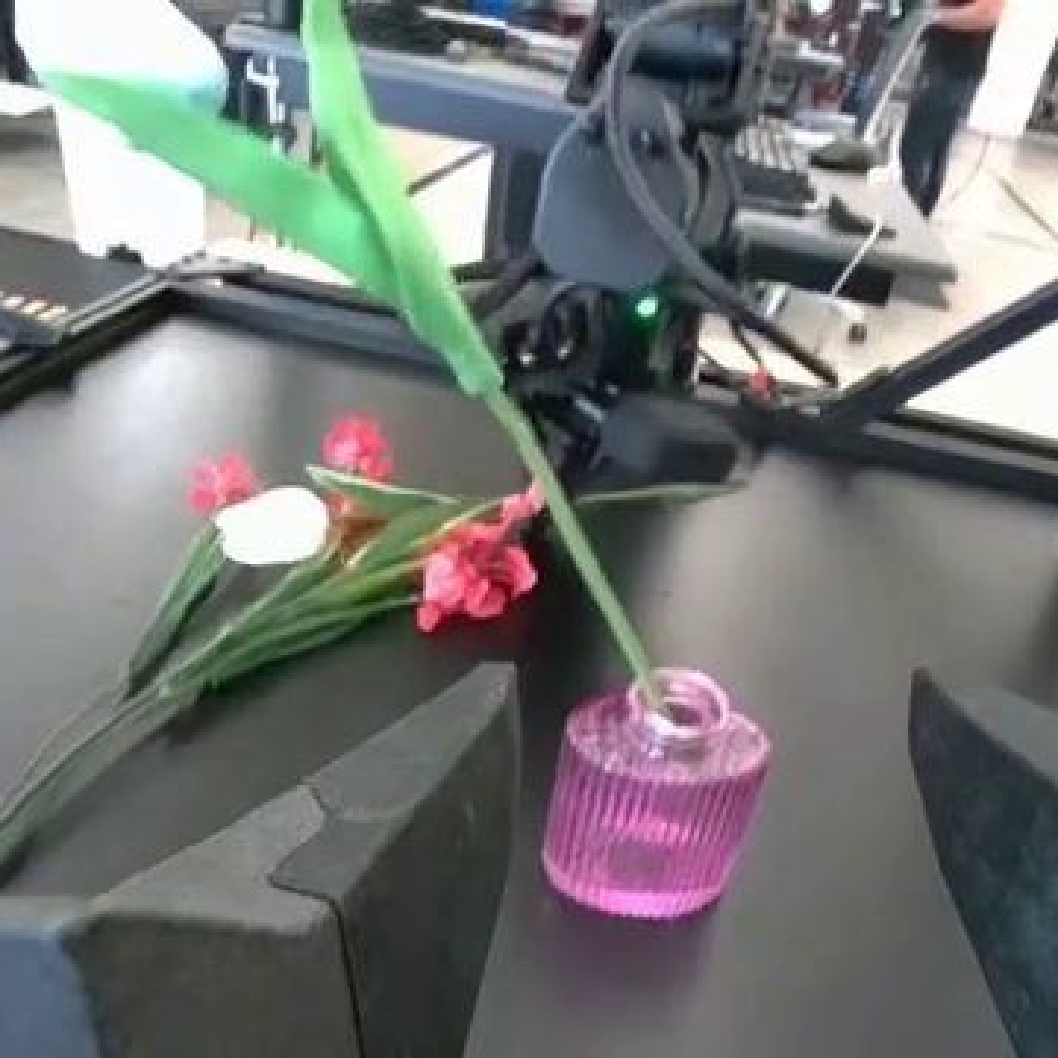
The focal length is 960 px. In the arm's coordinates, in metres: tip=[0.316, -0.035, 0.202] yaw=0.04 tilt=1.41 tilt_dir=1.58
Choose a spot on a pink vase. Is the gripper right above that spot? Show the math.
Pink vase: at (656, 800)
Spot straight below the gripper: below the picture
Offset right in the picture ≈ 0.026 m
Offset up in the picture ≈ 0.137 m
Picture right, in the arm's axes = (cos(yaw), sin(yaw)) = (cos(0.04), sin(0.04)) = (0.999, 0.040)
Picture up, in the arm's axes = (-sin(yaw), cos(yaw)) = (-0.040, 0.999)
Move = offset right * picture right + offset up * picture up = 0.026 * (0.999, 0.040) + 0.137 * (-0.040, 0.999) = (0.020, 0.138) m
New position = tip + move = (0.316, -0.035) + (0.020, 0.138) = (0.336, 0.103) m
Distance to move = sqrt(0.020^2 + 0.138^2) = 0.139 m
Lined up (within 0.02 m)? 0.139 >= 0.02, so no
